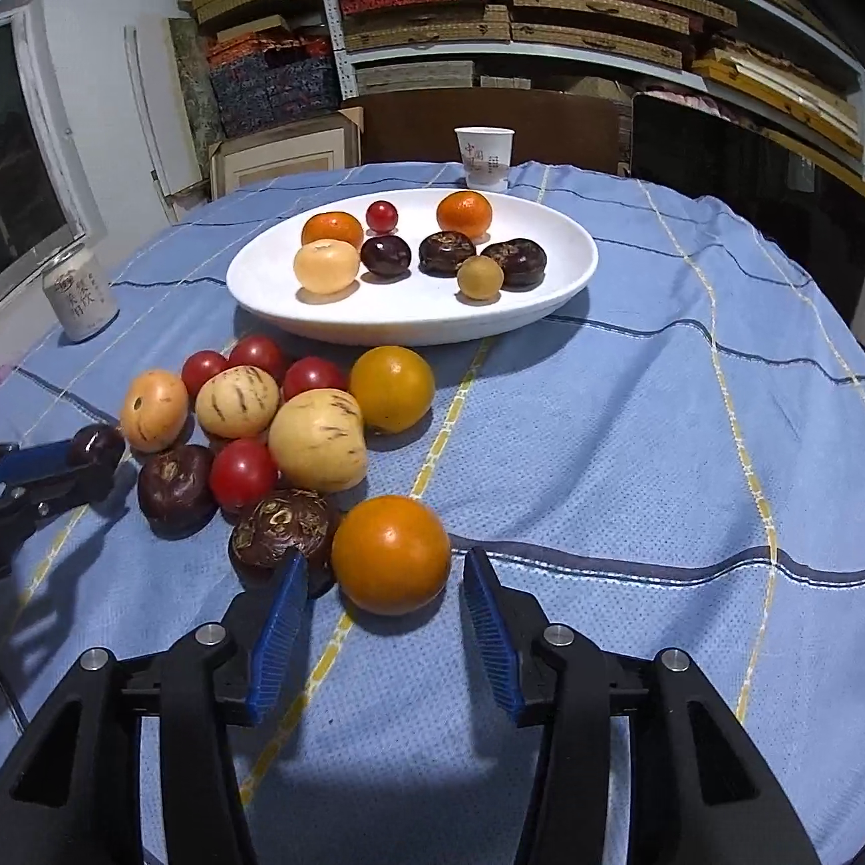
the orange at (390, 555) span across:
3.7 centimeters.
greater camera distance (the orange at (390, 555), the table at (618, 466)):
The table.
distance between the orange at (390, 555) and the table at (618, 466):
10.7 centimeters.
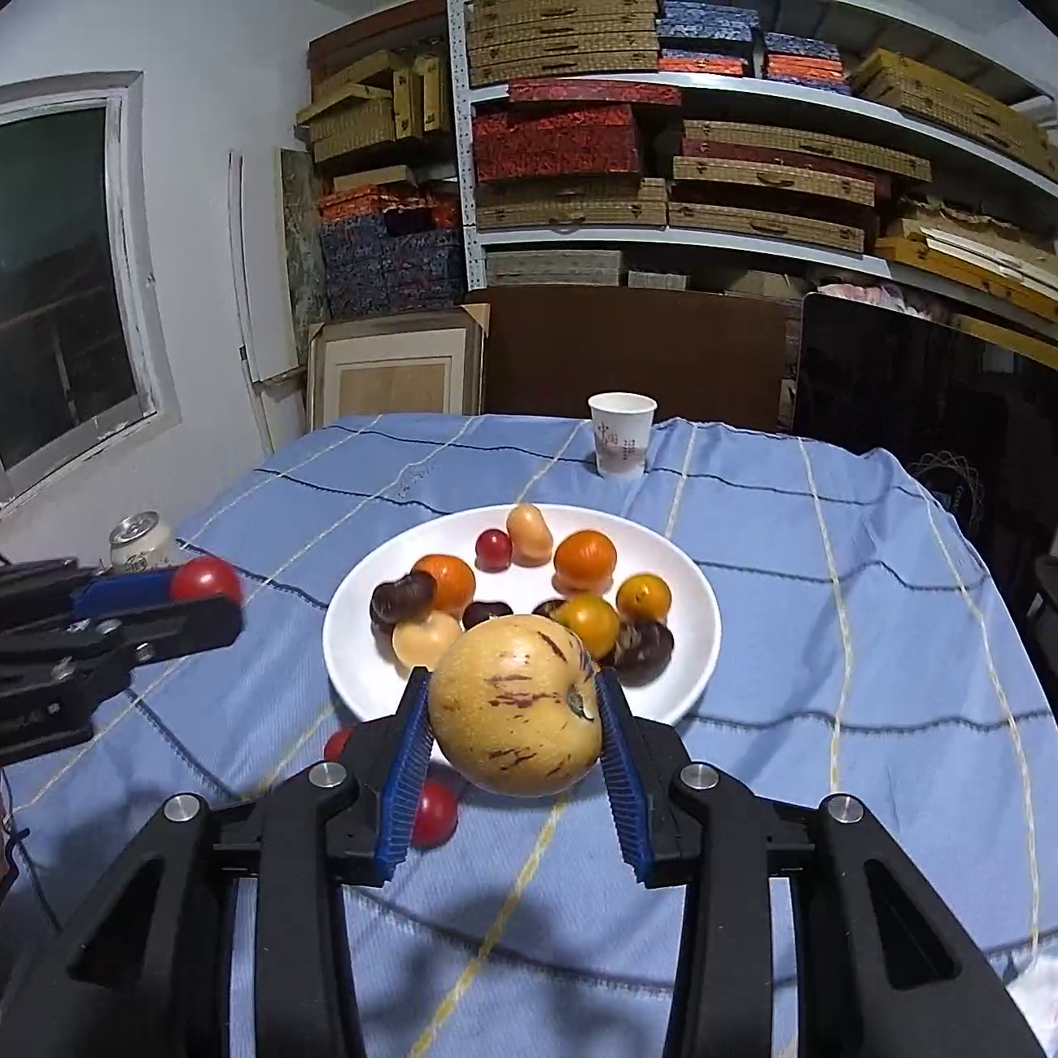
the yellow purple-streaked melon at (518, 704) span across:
3.7 centimeters.
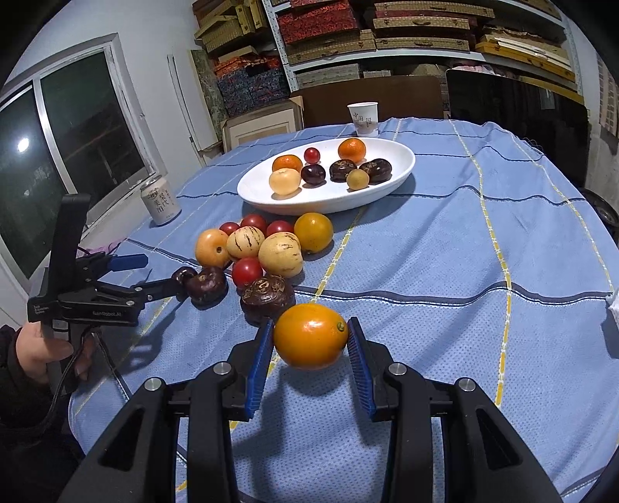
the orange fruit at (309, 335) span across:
3.7 centimeters.
